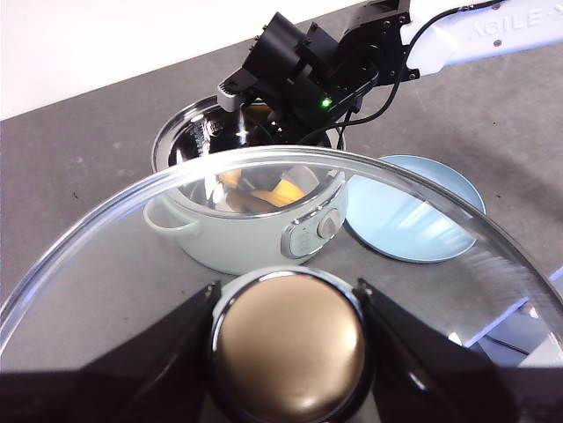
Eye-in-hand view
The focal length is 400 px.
The camera depth at the plate at (413, 216) is 57.0cm.
The camera is separated from the steamer at (254, 233) by 43.1cm.
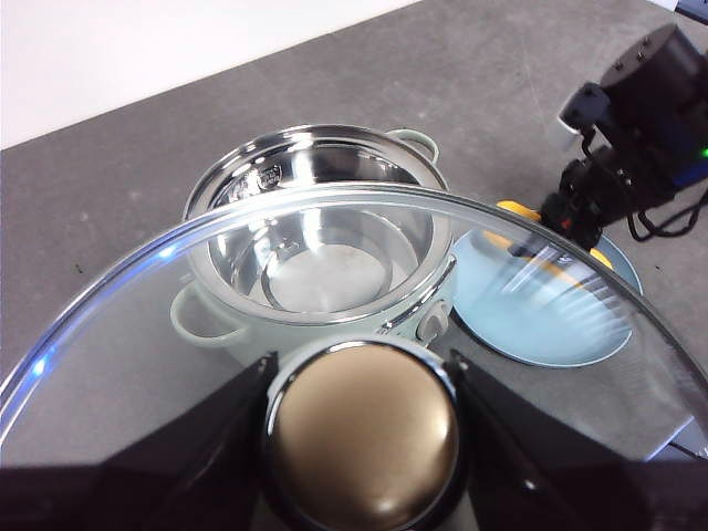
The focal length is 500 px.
The camera depth at point (222, 176) is 47.7cm.
The camera is separated from point (430, 433) by 9.8cm.
